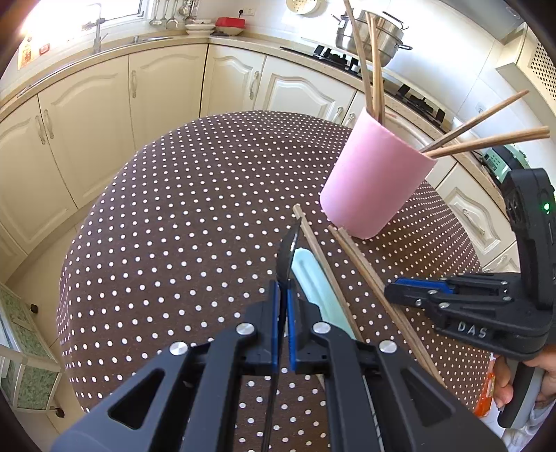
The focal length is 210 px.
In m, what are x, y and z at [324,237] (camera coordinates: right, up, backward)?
(0.042, -0.005, -0.198)

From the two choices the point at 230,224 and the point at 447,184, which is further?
the point at 447,184

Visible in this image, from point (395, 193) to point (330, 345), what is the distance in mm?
145

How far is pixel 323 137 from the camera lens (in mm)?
325

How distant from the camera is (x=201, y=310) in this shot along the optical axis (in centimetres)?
13.2

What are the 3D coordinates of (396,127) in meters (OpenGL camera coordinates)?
(0.118, 0.107, -0.175)

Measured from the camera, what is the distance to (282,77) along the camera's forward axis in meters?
0.69

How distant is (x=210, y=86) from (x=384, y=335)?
1243 mm

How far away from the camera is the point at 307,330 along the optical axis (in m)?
0.08

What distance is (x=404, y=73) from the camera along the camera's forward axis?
0.77m

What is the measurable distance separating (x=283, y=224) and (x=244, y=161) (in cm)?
9.4

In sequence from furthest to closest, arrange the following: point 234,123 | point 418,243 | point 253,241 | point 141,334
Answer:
point 234,123 > point 418,243 > point 253,241 > point 141,334

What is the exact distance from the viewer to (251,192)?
208 mm

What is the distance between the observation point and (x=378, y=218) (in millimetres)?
188

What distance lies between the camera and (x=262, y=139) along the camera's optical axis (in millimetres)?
270

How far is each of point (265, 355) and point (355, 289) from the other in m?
0.13

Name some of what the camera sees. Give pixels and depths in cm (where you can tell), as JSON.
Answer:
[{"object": "dotted cloth", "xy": [174, 226], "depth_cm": 16.3}, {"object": "black spoon", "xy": [288, 250]}]
